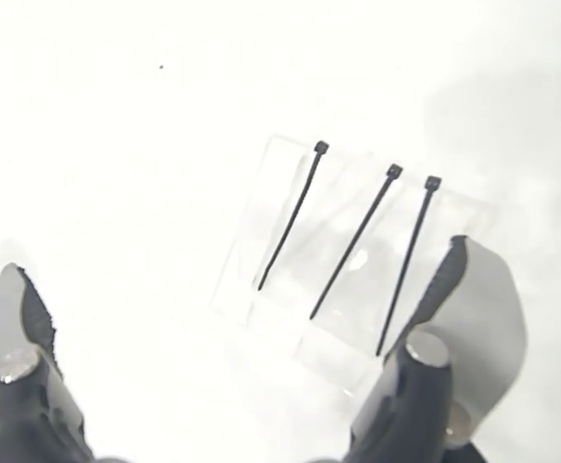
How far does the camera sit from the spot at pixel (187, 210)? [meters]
0.240 m
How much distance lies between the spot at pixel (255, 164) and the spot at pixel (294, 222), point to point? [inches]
1.6 in
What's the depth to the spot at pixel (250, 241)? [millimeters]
223 mm
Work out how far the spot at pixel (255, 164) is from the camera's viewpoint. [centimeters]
21.6 cm
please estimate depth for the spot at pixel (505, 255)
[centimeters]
17.0 cm
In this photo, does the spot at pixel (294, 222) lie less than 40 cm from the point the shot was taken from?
Yep
